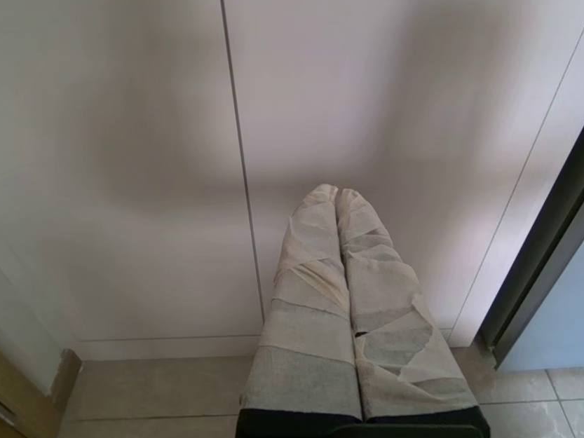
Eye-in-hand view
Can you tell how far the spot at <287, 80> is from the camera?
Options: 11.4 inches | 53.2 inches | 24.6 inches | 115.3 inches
24.6 inches
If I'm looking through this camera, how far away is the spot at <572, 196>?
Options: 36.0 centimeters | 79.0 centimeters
79.0 centimeters
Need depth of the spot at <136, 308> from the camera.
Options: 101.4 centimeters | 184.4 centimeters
101.4 centimeters
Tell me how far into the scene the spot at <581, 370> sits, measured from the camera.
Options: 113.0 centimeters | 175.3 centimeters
113.0 centimeters
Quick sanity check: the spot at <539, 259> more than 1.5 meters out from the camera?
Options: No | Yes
No
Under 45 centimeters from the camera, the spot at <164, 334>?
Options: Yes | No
No
